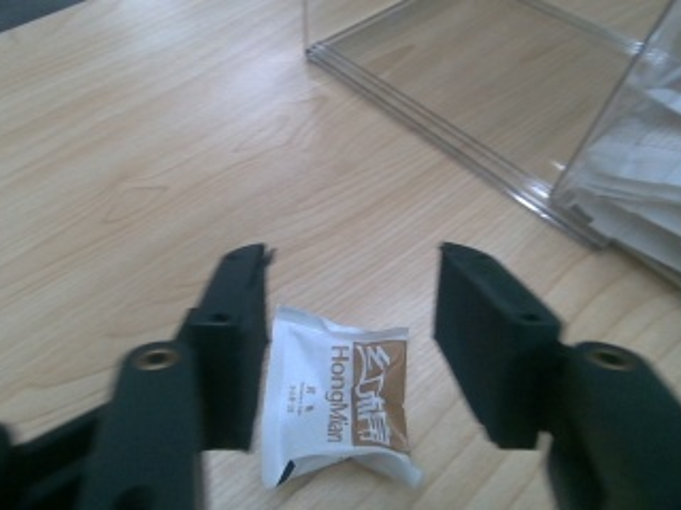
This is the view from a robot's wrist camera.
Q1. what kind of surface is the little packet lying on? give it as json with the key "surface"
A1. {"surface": "light wood-grain tabletop"}

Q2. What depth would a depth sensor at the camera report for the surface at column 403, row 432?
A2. ~15.3 centimetres

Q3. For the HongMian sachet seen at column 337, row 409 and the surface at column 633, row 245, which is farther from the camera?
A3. the surface at column 633, row 245

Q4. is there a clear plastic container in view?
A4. yes, there is

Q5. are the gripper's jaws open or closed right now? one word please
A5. open

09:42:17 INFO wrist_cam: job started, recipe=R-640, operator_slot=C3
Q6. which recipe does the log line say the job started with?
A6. recipe R-640

